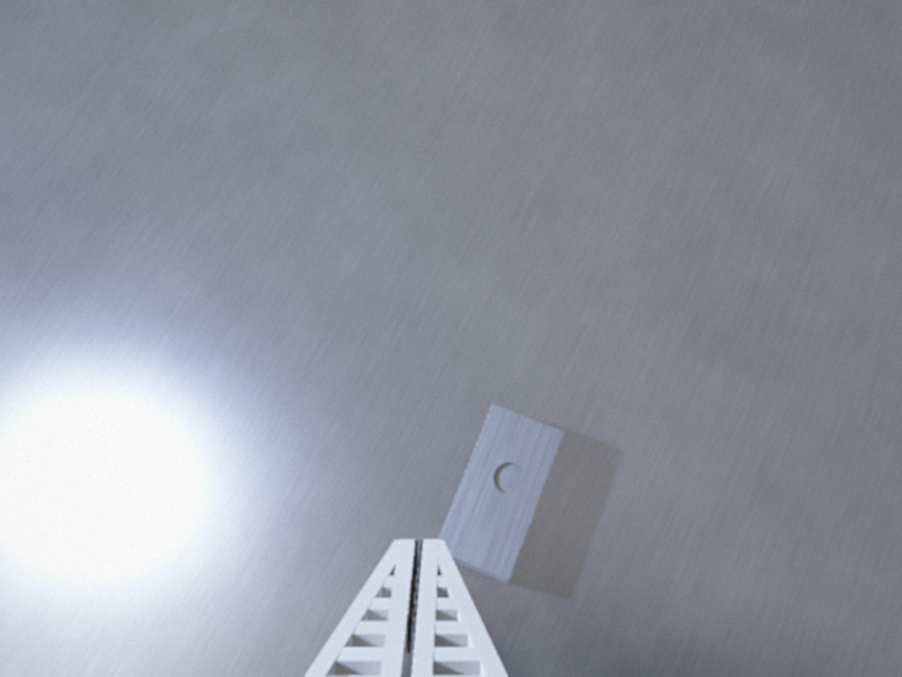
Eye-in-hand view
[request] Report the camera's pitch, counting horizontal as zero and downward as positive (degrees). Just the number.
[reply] 73
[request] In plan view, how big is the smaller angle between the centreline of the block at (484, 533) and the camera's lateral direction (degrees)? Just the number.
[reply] 68
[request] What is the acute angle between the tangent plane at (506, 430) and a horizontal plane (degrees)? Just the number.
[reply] 0
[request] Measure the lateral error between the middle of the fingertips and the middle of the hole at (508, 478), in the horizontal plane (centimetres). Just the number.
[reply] 5.3
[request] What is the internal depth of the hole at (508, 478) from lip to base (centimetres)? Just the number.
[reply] 0.3
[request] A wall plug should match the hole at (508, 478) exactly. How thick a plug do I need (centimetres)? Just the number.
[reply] 1.5
